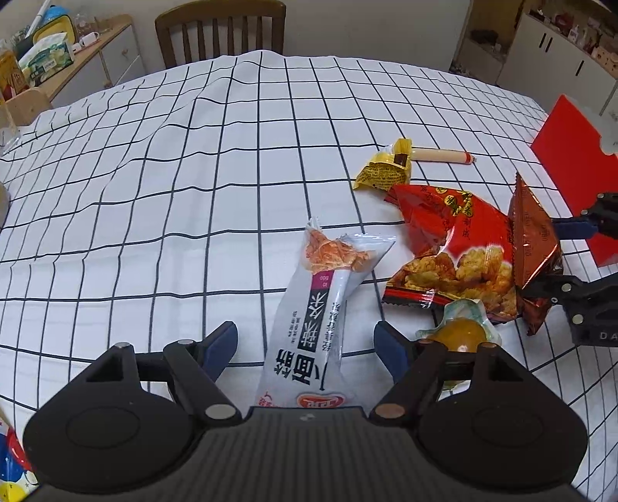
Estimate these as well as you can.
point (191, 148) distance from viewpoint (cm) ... 26
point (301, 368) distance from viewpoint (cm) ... 12
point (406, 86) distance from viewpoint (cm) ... 35
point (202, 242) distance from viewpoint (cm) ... 20
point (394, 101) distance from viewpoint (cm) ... 32
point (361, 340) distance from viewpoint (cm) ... 18
